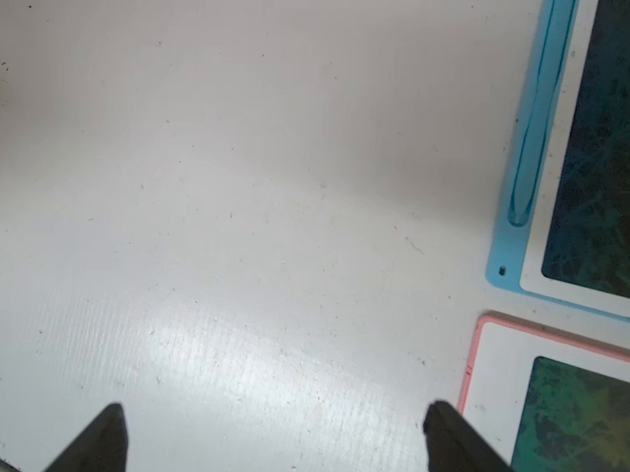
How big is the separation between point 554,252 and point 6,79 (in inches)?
15.89

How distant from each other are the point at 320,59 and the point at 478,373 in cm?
19.6

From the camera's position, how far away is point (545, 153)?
230 mm

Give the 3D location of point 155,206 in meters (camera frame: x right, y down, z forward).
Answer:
(-0.114, -0.020, 0.269)

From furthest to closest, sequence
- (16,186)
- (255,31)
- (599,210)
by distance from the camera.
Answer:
1. (16,186)
2. (255,31)
3. (599,210)

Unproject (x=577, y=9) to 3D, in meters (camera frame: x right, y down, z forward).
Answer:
(0.140, -0.115, 0.227)

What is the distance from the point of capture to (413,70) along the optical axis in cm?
24.4

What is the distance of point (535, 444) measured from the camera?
0.236 meters

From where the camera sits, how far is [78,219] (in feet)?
0.910

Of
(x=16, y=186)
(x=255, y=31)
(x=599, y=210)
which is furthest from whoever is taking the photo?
(x=16, y=186)

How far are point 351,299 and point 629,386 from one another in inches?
5.56

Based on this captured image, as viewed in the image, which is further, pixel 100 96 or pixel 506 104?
pixel 100 96

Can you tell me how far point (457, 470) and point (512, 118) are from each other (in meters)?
0.197

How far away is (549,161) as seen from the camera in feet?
0.750

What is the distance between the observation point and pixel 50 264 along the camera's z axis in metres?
0.281

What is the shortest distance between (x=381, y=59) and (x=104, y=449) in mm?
235

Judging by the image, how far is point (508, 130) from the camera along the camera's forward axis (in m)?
0.236

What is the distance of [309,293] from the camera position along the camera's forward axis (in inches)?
10.02

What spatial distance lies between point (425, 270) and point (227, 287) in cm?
12.4

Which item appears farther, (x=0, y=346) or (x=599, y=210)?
(x=0, y=346)

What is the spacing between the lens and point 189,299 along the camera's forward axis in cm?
26.6

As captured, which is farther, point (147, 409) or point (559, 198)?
point (147, 409)

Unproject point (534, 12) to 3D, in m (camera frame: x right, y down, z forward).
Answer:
(0.121, -0.119, 0.234)
